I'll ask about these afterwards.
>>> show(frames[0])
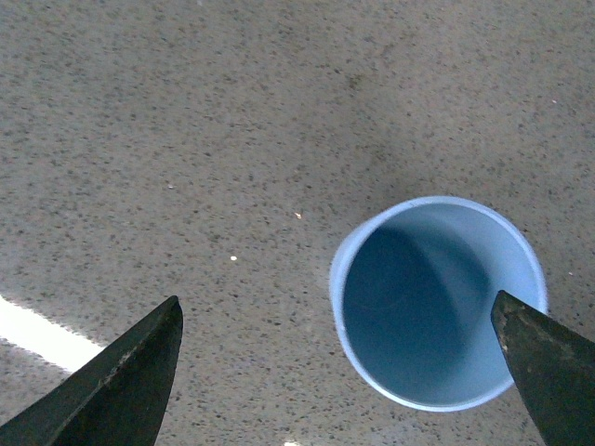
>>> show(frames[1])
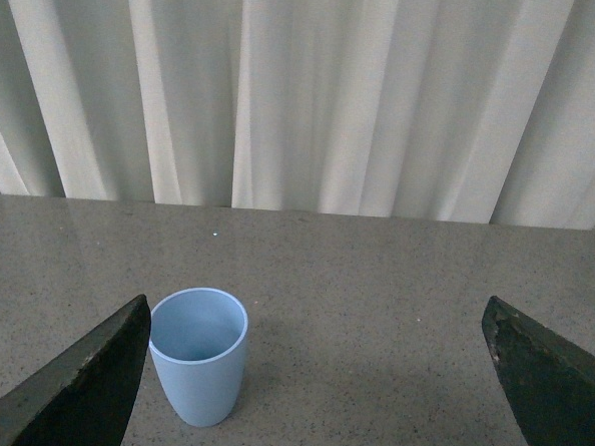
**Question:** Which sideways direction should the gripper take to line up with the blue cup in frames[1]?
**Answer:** left

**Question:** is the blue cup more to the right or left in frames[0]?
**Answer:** right

